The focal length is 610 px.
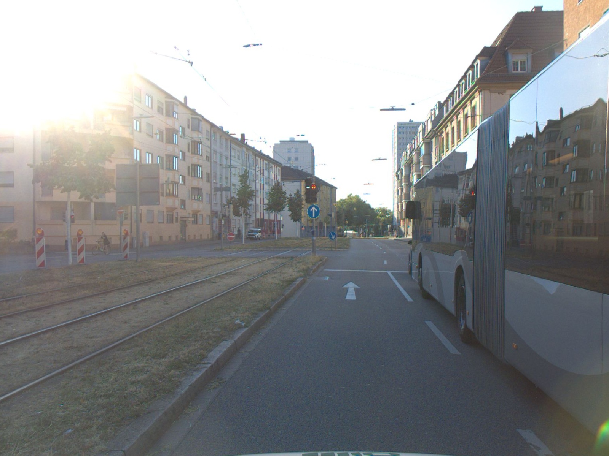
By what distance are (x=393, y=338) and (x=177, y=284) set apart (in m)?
9.72

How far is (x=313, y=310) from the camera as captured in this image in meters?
11.9

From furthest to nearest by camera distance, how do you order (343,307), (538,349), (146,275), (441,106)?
(441,106) > (146,275) > (343,307) > (538,349)

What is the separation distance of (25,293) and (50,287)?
4.74 ft

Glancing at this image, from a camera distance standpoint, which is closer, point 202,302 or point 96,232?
point 202,302

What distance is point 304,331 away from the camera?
9.23 metres

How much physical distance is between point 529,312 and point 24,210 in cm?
5272

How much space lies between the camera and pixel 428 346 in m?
8.25

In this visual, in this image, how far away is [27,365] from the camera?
6.95 meters

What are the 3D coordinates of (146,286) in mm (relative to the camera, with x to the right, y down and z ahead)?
(-4326, 1526, 16940)

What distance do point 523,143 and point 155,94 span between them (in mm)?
62147

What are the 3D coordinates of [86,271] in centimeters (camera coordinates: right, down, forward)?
(-762, 144, 2167)

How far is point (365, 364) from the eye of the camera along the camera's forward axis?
7.05 m

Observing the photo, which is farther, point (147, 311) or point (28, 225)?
point (28, 225)

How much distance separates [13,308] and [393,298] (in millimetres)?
7975

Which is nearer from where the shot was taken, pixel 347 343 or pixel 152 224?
pixel 347 343

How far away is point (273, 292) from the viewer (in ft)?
44.2

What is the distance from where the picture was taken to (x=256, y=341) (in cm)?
836

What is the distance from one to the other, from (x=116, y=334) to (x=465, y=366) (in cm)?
491

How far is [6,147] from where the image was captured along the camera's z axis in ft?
170

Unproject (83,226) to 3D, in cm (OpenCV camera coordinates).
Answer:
(-1864, -13, 5228)

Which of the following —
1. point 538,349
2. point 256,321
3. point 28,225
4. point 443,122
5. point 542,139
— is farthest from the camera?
point 443,122

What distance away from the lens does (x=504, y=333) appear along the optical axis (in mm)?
6331
